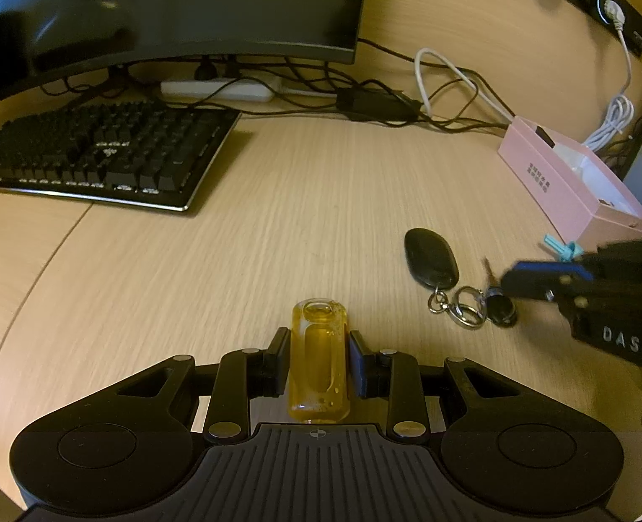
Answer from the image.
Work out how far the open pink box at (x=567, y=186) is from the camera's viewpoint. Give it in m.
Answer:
0.268
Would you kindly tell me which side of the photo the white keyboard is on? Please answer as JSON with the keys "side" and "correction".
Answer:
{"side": "left", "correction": "The keyboard is black, not white."}
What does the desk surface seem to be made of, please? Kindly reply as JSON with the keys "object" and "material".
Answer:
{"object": "desk surface", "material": "light wood or wood-look laminate"}
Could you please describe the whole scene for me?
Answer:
The view looks over a desk from behind a black two-jawed gripper, which has a see-through yellow item between its jaws. A keyboard and part of a monitor are at the upper left, with tangled cables running along the back. Some keys on rings and an open box are to the right, where part of another dark device reaches into view.
